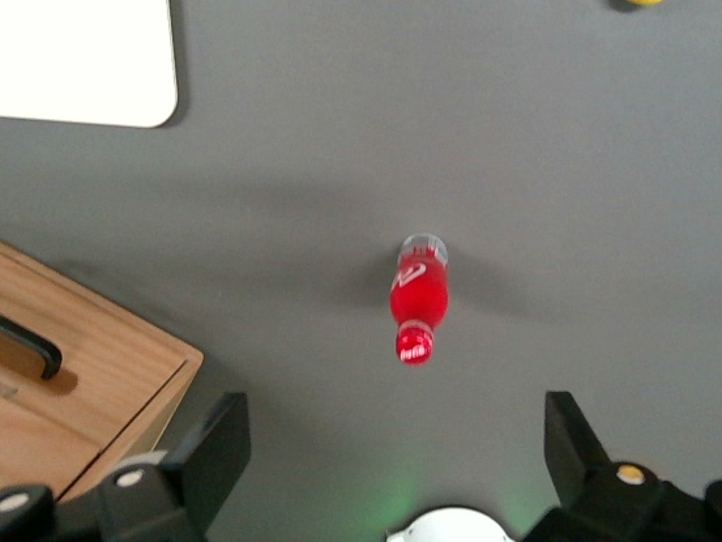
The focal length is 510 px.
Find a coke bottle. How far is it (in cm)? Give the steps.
Position in the image: (419, 293)
Edge pixels: (389, 299), (448, 299)
Size in the image = 448 - 389 = 59 px
True size ~ 5.2 cm
Distance from the camera = focal length * true size / size in the image = 510 * 5.2 / 59 = 44.9 cm
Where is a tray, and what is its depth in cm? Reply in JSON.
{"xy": [77, 18], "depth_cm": 47.5}
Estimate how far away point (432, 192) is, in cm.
52.6
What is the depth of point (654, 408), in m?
0.606
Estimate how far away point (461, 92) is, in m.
0.491
